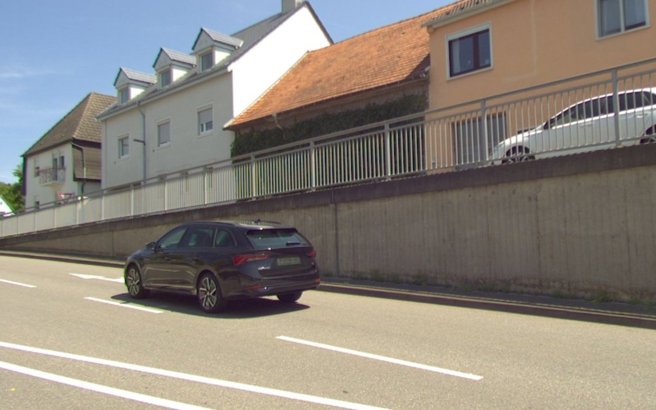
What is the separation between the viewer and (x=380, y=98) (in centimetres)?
2142

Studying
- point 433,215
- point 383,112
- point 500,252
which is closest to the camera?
point 500,252

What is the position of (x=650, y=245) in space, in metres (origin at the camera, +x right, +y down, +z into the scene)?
(4.89, 0.60, 8.04)

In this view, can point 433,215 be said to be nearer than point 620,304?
No

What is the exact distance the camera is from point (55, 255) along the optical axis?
82.5 feet

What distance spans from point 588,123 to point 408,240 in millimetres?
4112

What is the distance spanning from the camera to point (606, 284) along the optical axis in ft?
27.8

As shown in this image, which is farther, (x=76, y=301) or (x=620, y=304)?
(x=76, y=301)

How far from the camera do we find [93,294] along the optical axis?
12.3 metres

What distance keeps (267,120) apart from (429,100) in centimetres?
836

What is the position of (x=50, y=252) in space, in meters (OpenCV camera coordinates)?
(-12.21, 2.07, 26.21)

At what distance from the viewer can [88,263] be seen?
66.6 feet

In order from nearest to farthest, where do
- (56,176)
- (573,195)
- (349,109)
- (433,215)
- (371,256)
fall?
(573,195) < (433,215) < (371,256) < (349,109) < (56,176)

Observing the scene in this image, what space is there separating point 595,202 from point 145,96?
3006cm

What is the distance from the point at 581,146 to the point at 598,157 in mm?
1458

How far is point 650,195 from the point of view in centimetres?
809

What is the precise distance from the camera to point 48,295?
1217 centimetres

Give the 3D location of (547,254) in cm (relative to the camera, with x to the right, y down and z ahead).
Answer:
(377, 82, 924)

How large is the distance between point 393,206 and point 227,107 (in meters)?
18.0

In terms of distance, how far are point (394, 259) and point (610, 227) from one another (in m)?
4.52

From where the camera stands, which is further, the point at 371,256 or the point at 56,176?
the point at 56,176

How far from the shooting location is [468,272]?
10376mm

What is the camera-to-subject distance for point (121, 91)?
35.8 m
